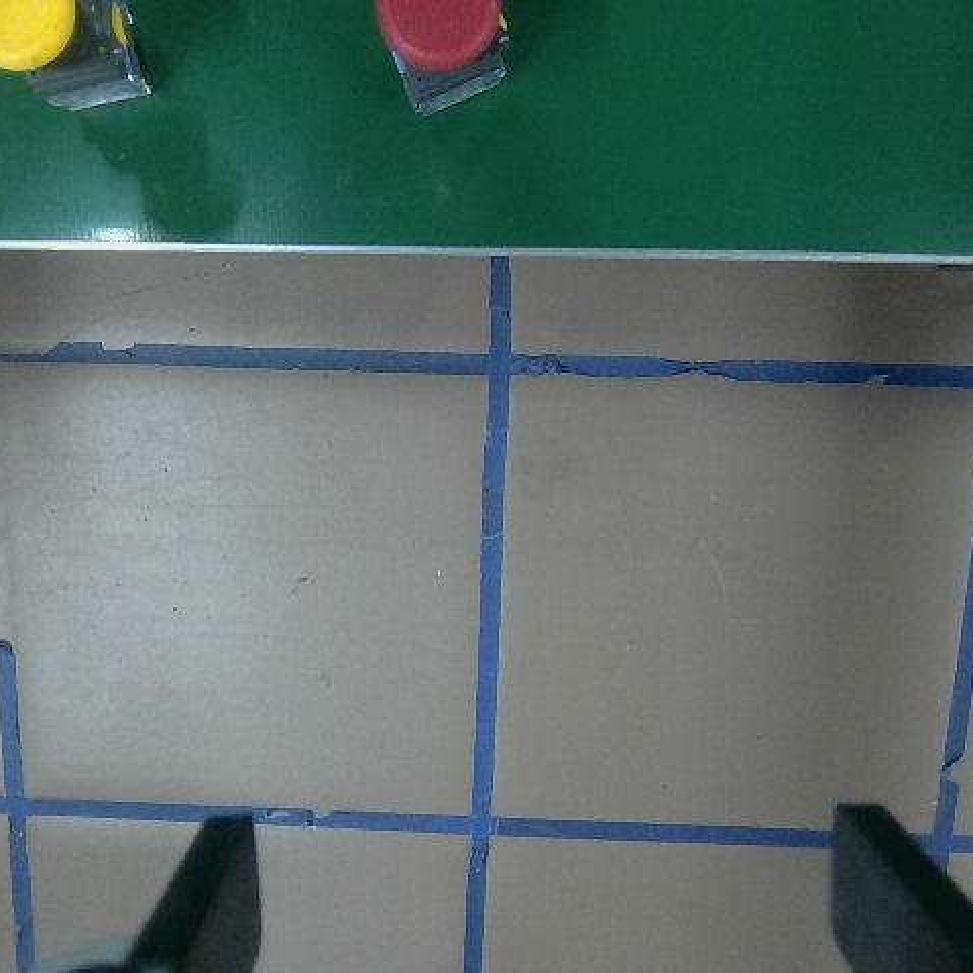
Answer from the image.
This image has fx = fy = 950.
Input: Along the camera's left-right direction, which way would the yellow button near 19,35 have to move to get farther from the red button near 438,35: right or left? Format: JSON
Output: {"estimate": "left"}
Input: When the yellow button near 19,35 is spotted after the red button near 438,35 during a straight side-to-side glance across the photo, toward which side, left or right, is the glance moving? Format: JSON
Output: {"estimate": "left"}
